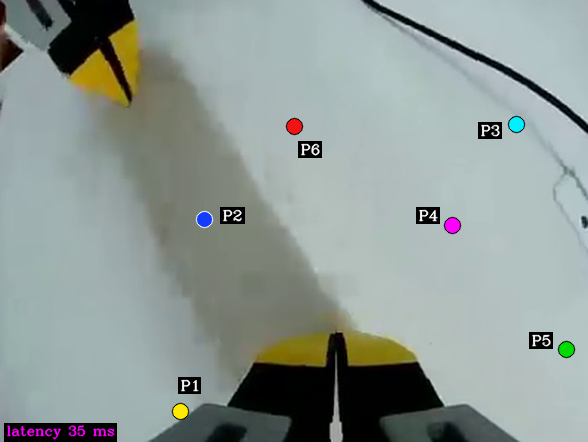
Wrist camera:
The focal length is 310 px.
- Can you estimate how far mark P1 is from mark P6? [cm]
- 18.2 cm
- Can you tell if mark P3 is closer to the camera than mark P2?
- no
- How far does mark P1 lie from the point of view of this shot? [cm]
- 13.1 cm
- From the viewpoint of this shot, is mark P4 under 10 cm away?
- no
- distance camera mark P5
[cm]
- 13.4 cm
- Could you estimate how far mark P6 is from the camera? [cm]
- 19.6 cm
